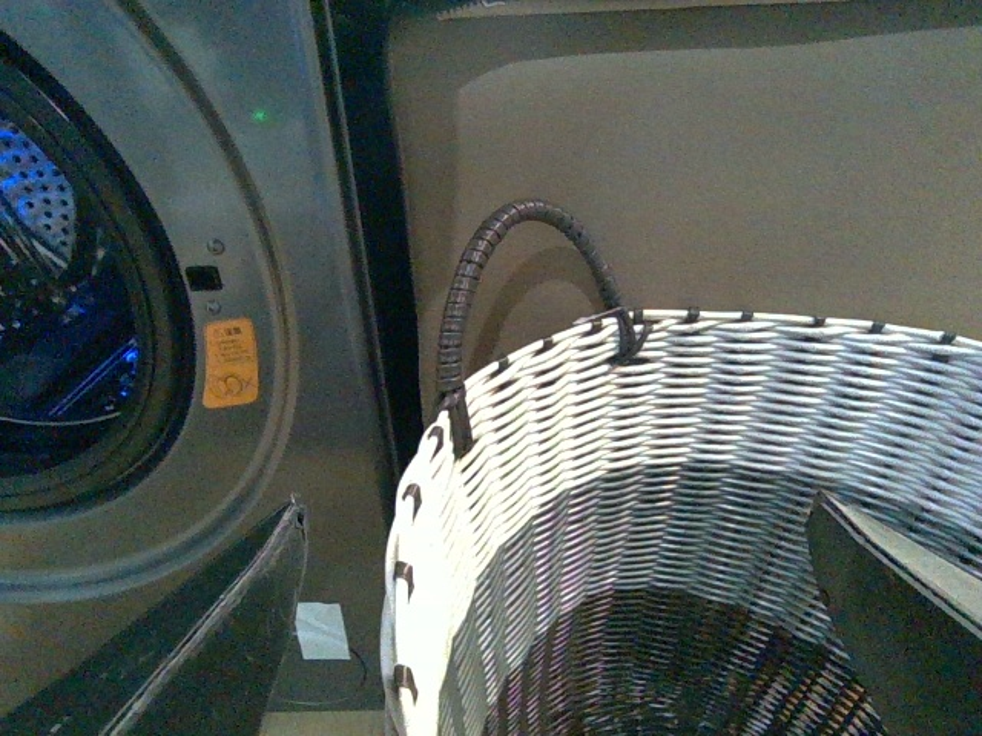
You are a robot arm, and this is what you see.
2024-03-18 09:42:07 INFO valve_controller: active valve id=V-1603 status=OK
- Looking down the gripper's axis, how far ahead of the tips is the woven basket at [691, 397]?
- 26.7cm
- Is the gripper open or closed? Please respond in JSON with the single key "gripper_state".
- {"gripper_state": "open"}
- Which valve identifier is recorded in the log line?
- V-1603
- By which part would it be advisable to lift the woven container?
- By its dark handle
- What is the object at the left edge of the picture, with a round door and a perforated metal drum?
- A front-loading washing machine
